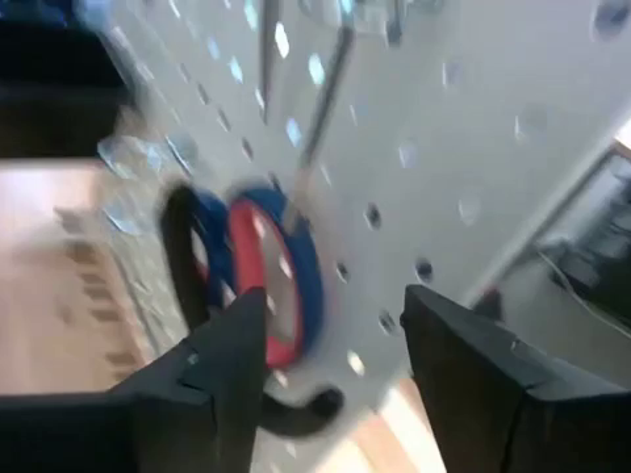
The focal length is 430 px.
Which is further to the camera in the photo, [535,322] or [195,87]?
[535,322]

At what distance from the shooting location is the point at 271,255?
173mm

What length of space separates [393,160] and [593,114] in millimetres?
54

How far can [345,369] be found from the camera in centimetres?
16.4

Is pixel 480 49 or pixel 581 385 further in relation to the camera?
pixel 480 49

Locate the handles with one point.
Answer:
[270,284]

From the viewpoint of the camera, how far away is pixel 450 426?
0.268ft

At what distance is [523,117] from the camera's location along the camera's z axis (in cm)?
9.9

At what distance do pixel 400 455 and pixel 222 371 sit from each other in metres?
0.356

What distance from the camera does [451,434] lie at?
0.081m

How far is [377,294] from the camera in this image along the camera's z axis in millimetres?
144

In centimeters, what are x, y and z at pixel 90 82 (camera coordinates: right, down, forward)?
(-16.3, -11.1, 30.5)

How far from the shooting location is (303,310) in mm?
166

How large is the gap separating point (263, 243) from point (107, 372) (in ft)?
0.845

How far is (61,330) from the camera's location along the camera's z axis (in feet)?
1.200

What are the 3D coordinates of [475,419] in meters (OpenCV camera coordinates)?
(0.027, 0.031, 0.072)

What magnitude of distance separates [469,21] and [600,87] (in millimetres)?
36
